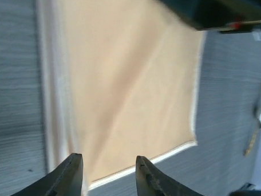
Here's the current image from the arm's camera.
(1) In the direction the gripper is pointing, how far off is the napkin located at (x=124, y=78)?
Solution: 4.0 in from the fingertips.
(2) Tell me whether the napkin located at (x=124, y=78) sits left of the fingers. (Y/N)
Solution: N.
